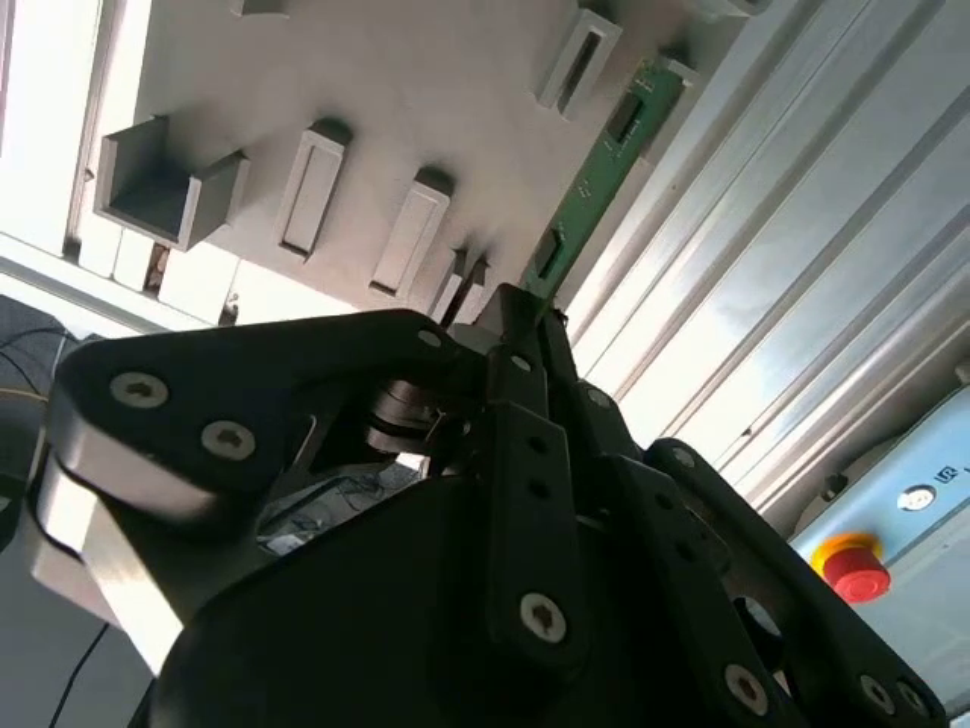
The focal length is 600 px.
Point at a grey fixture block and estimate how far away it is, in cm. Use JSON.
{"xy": [167, 203], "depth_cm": 24.9}
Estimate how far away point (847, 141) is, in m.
0.25
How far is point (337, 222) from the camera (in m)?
0.27
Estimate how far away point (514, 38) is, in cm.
23.0
